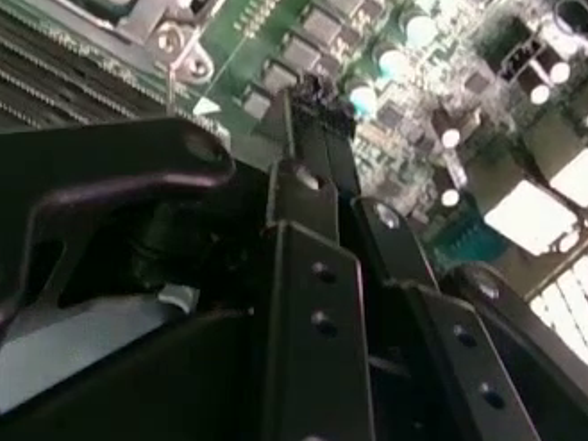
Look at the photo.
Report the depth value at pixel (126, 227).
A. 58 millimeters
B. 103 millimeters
B
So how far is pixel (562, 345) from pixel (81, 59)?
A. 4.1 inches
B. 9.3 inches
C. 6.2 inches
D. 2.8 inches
C
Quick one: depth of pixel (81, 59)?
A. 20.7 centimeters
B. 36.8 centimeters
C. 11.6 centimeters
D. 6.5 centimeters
A
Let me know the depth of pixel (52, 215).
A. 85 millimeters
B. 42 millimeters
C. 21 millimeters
A
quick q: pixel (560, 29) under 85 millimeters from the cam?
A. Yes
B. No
B
